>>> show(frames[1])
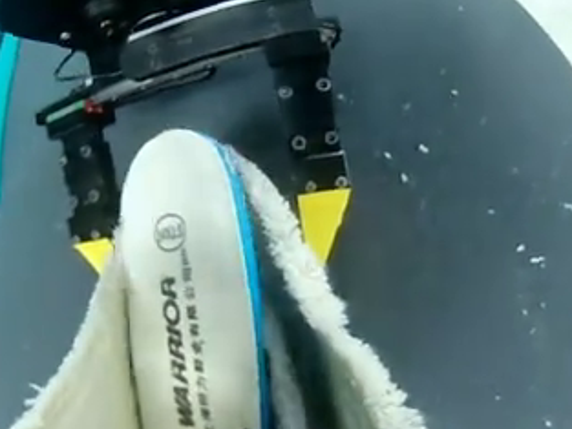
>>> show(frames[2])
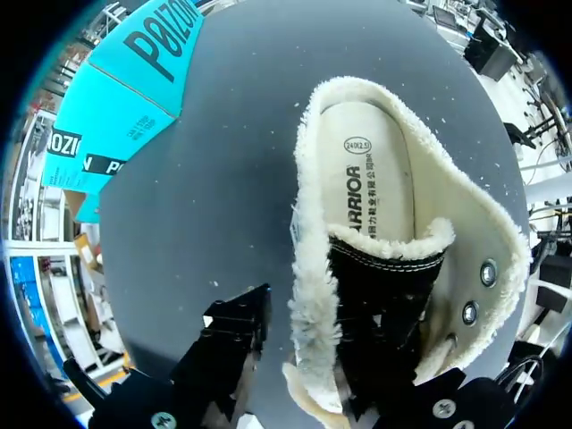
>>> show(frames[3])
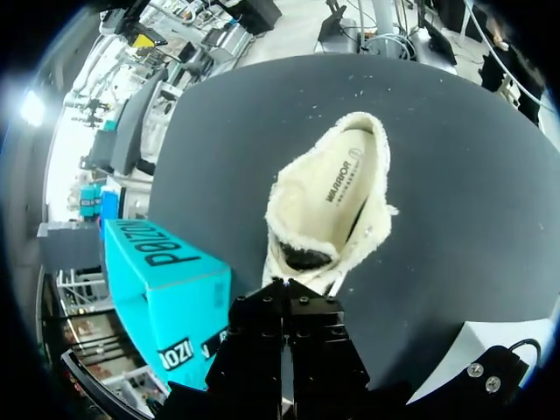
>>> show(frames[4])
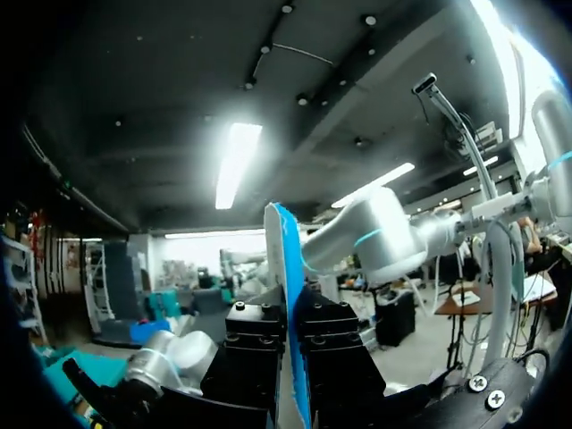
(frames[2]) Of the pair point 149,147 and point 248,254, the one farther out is point 149,147.
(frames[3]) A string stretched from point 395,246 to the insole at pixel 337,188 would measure 100 millimeters.
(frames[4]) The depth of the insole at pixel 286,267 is 104 millimeters.
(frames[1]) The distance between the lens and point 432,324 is 154 millimeters.
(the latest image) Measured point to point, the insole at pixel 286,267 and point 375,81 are 2174 millimeters apart.
